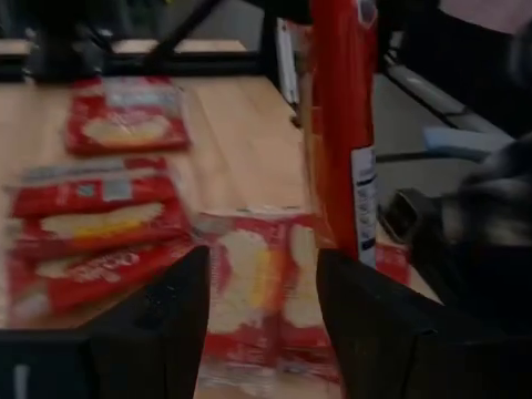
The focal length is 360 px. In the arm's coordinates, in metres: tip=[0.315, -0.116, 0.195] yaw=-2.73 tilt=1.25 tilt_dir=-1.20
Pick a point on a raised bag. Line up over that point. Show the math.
Raised bag: pixel (339, 132)
Where the gripper would land: below the picture
Gap right in the picture: about 0.013 m
Gap up in the picture: about 0.013 m
Picture right, in the arm's axes = (cos(yaw), sin(yaw)) = (cos(-2.73), sin(-2.73)) = (-0.916, -0.400)
Picture up, in the arm's axes = (-sin(yaw), cos(yaw)) = (0.400, -0.916)
Move = gap right * picture right + gap up * picture up = 0.013 * (-0.916, -0.400) + 0.013 * (0.400, -0.916) = (-0.007, -0.017) m
New position = tip + move = (0.315, -0.116) + (-0.007, -0.017) = (0.308, -0.133) m
Distance to move = sqrt((-0.007)^2 + (-0.017)^2) = 0.018 m
Lined up before the move (within 0.02 m)? 0.018 < 0.02, so yes
